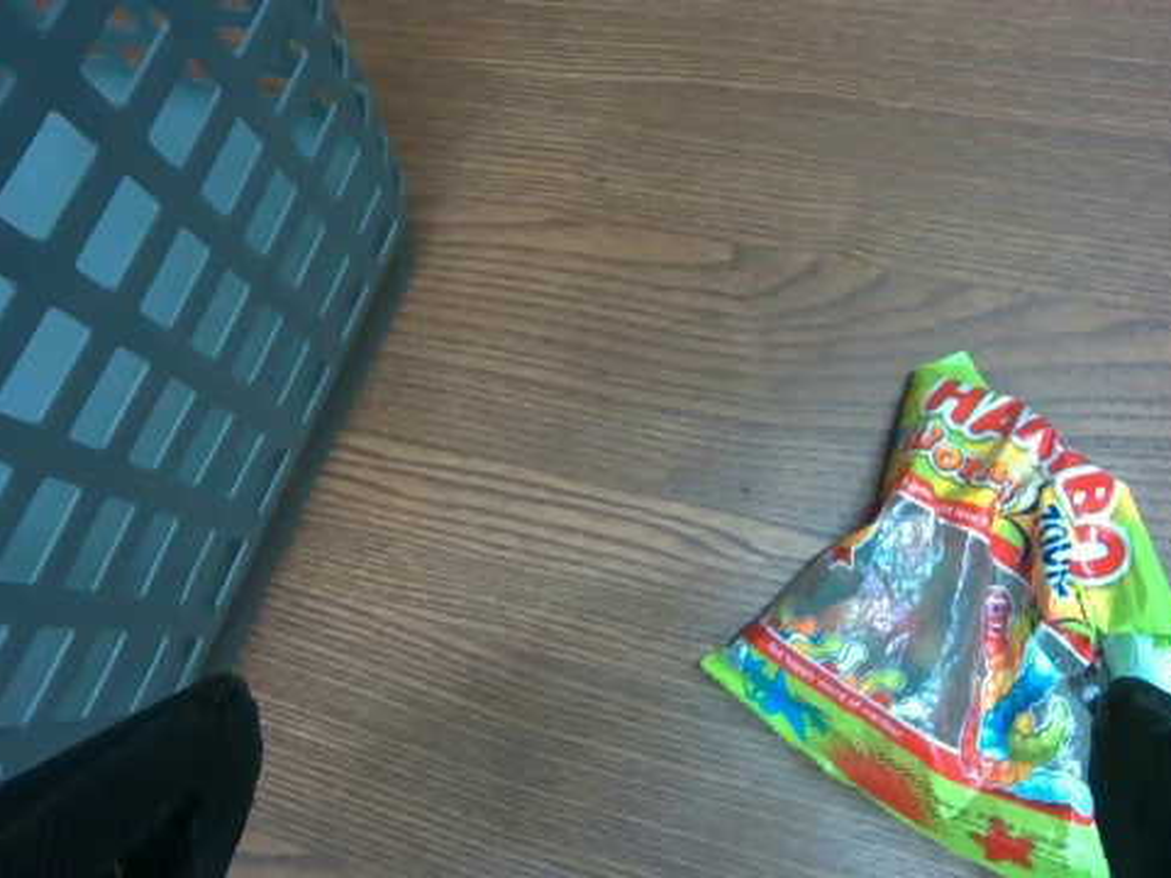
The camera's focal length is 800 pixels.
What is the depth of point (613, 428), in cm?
34.0
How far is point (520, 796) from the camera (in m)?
0.299
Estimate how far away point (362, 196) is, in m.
0.293
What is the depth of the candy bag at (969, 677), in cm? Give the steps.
True size ≈ 13.5 cm
Edge pixels: (879, 800), (1115, 480)
Size in the image = √((1115 − 879)² + (800 − 480)²) = 398 px
Distance from the camera = focal length × true size / size in the image = 800 × 13.5 / 398 = 27.1 cm
